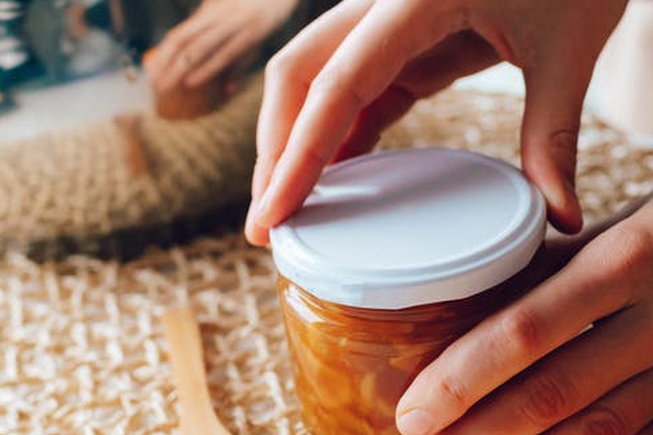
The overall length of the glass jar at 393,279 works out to 8.9 centimeters.
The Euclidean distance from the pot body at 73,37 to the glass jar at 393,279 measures 15.9 centimeters.
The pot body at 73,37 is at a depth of 58.5 centimeters.
